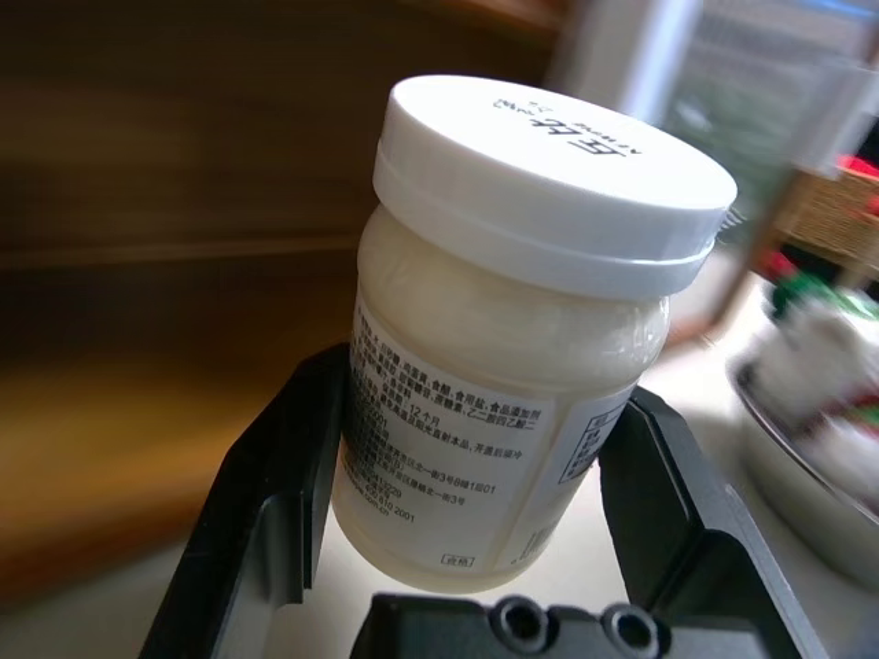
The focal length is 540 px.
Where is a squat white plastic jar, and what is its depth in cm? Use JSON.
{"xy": [536, 232], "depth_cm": 6.2}
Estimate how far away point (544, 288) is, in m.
0.068
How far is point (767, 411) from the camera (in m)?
0.249
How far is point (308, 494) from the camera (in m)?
0.070
